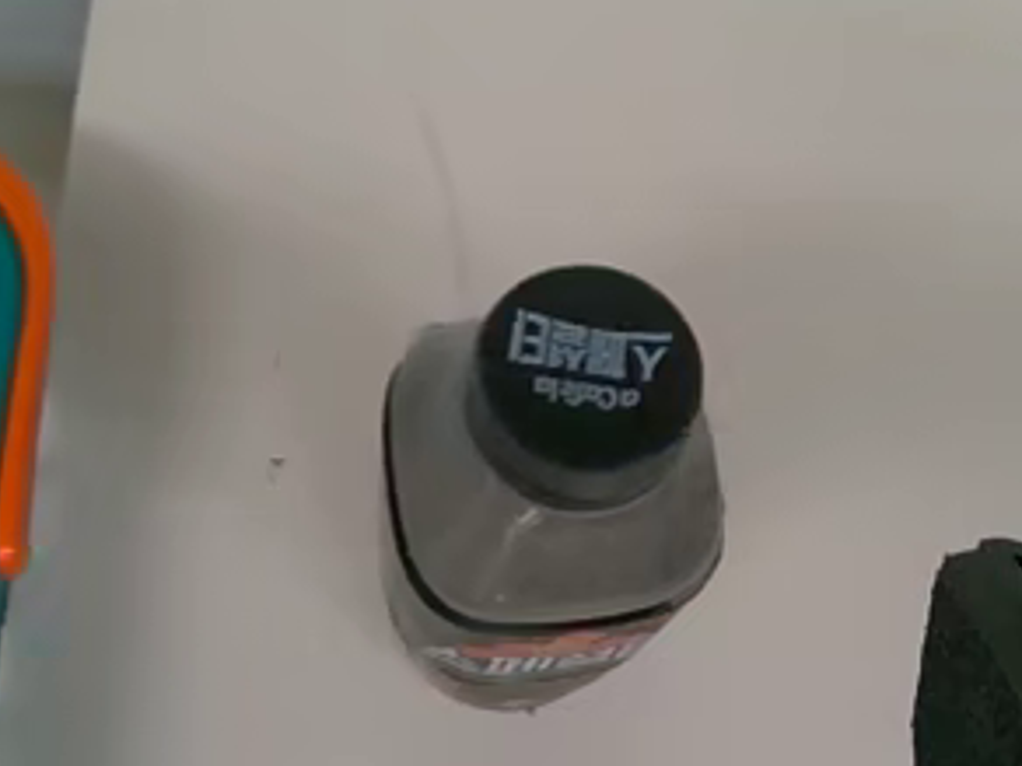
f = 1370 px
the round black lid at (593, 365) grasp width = 4 cm
